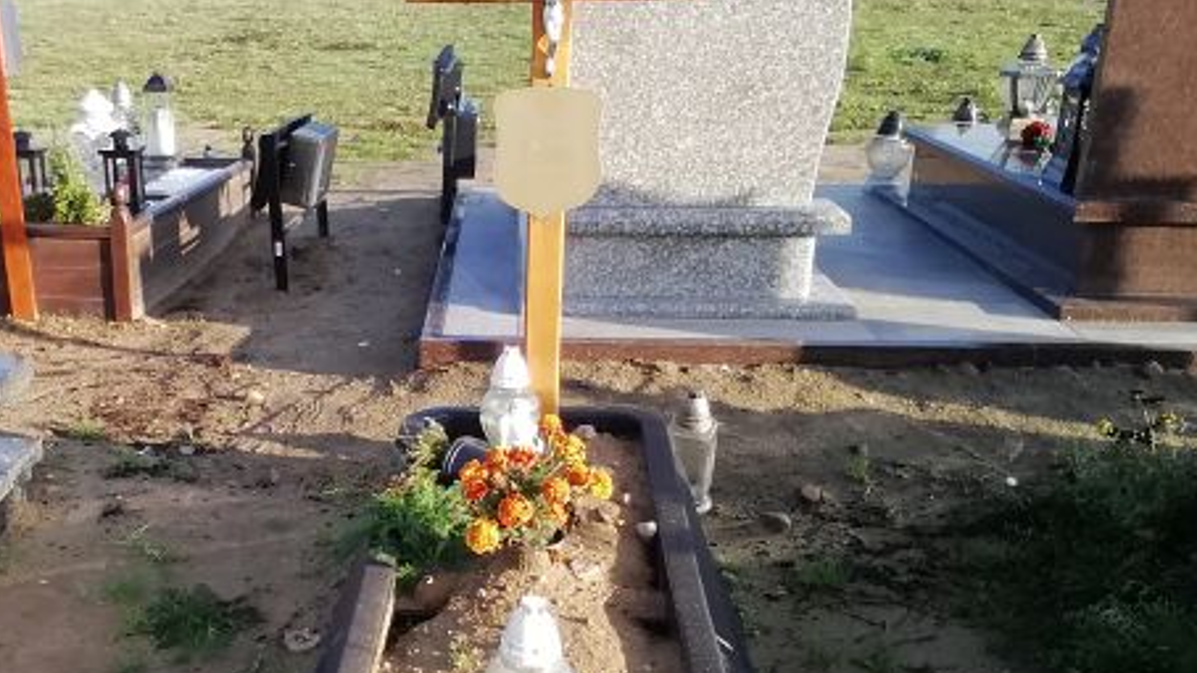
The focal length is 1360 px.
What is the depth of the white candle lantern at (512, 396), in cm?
326.7
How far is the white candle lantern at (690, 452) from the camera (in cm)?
352.4
